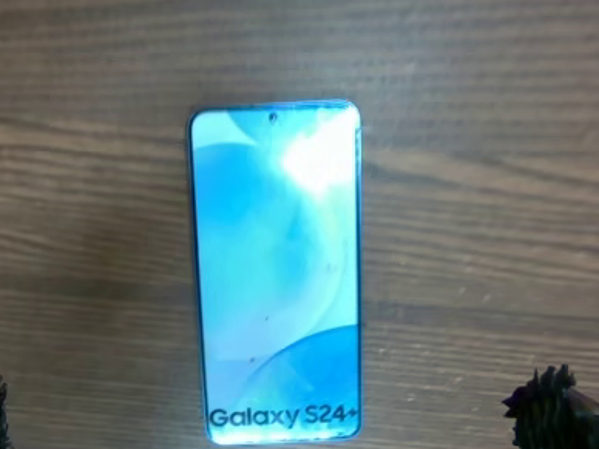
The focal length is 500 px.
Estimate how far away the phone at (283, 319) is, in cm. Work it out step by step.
Real size ≈ 15.7 cm
Opposite edges: (273, 106), (289, 440)
Size in pixels = √((289 - 273)² + (440 - 106)²) = 334 px
Depth = focal length · real size / size in pixels = 500 · 15.7 / 334 = 23.5 cm
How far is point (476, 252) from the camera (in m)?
0.238
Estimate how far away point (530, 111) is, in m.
0.229
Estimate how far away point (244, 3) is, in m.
0.222
